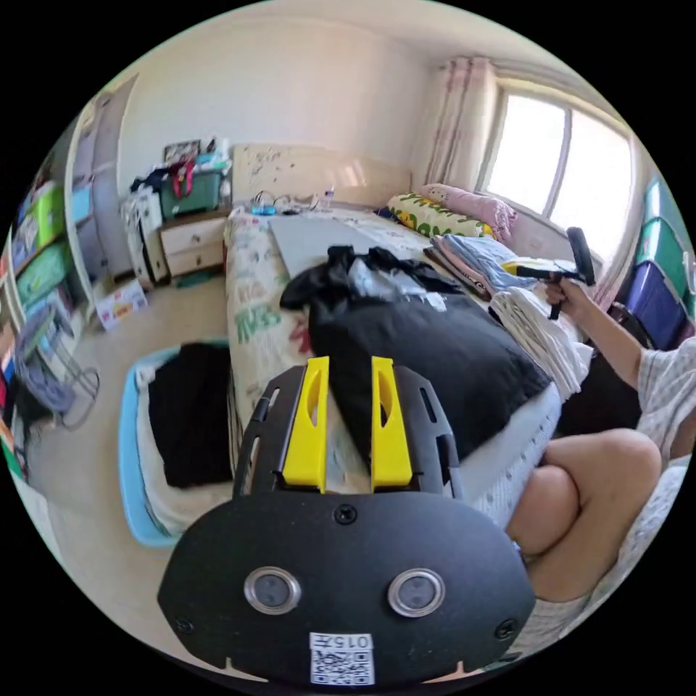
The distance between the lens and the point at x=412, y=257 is 89.6 cm.
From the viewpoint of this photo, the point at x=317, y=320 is 38.1 cm away.
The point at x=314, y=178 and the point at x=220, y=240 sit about 121.6 cm from each other.
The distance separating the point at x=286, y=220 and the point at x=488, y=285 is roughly 126.1 cm.
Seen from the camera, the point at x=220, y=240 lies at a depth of 127.7 cm.
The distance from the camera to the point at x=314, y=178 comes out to 165.5 cm.
